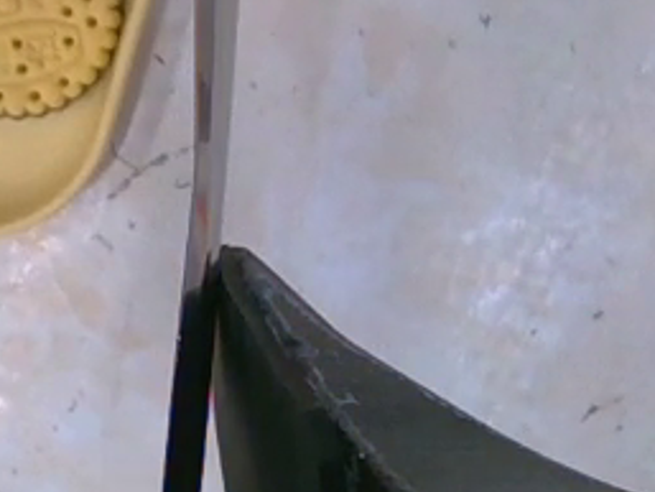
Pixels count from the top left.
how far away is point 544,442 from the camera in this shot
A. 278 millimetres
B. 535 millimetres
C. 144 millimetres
A. 278 millimetres
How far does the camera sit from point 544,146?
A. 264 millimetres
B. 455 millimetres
A. 264 millimetres
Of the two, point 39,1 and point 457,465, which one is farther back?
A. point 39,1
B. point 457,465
A. point 39,1
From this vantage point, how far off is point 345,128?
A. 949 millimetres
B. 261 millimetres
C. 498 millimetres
B. 261 millimetres
